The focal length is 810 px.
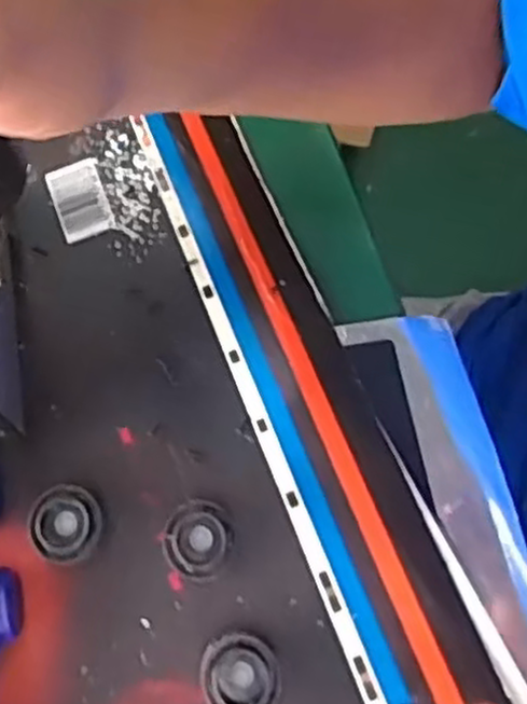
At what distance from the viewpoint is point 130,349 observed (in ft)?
1.240

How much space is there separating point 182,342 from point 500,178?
1.174ft

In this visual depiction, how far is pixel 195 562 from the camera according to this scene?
34.0 cm

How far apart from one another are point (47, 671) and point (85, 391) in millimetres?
110

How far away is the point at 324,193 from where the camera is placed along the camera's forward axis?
399 millimetres

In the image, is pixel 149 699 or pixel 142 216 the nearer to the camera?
pixel 149 699

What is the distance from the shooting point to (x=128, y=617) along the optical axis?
0.353 m

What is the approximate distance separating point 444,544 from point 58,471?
16.6 cm

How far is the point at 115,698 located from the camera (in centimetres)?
34.6

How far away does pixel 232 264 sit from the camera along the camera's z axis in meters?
0.384

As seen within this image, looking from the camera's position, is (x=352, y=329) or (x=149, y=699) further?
(x=352, y=329)

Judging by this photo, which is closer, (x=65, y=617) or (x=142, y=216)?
(x=65, y=617)

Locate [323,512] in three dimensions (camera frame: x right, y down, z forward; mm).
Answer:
(24, 65, 366)

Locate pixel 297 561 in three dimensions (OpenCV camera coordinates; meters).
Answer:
(0.013, 0.084, 0.362)

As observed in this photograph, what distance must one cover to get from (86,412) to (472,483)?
0.172m

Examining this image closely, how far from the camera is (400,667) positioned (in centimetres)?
35.5

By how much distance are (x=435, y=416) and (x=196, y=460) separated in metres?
0.109

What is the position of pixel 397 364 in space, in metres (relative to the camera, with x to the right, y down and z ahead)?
(0.060, 0.004, 0.383)

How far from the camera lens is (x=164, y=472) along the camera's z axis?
0.364m

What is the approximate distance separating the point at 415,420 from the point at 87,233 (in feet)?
0.575

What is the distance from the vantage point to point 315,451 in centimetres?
37.1
